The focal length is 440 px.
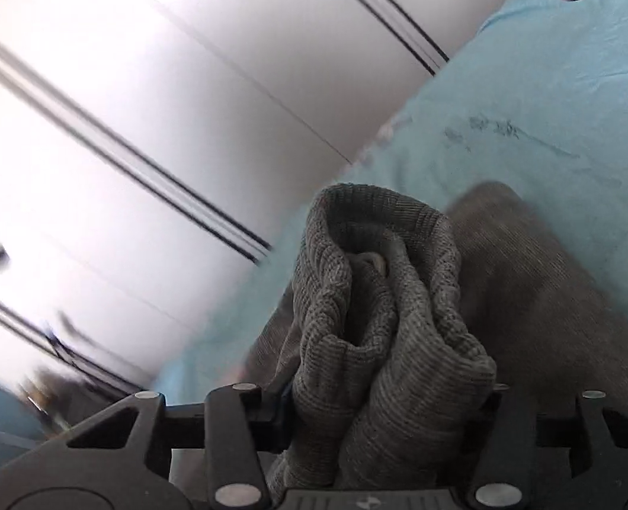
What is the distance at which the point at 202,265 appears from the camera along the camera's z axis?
55.88 inches

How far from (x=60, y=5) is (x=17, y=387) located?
149.1 cm

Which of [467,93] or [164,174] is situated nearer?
[467,93]

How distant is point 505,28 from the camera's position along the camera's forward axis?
430 mm

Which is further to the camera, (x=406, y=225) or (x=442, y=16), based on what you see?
(x=442, y=16)

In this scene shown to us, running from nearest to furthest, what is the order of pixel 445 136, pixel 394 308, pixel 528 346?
pixel 394 308
pixel 528 346
pixel 445 136

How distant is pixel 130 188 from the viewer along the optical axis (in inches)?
49.60

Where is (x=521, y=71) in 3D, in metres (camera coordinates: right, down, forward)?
(0.194, -0.179, 0.357)

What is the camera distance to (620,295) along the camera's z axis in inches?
7.18

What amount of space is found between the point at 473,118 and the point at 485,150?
0.059 m

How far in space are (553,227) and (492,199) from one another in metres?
0.044

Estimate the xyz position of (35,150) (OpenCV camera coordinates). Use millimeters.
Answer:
(-892, -325, 1149)

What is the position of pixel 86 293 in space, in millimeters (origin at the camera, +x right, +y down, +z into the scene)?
(-823, 132, 1413)

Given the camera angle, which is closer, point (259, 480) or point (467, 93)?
point (259, 480)

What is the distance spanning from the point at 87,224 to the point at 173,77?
55.0 centimetres

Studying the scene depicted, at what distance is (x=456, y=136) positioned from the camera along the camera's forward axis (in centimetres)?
38.2

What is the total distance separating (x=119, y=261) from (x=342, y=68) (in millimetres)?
938

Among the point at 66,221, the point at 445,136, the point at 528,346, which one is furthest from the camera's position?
the point at 66,221

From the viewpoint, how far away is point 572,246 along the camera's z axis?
0.739ft

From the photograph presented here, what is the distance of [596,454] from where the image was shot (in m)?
0.056

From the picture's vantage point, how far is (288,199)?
1330 millimetres

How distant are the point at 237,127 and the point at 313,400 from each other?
1201mm

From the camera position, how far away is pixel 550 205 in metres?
0.254
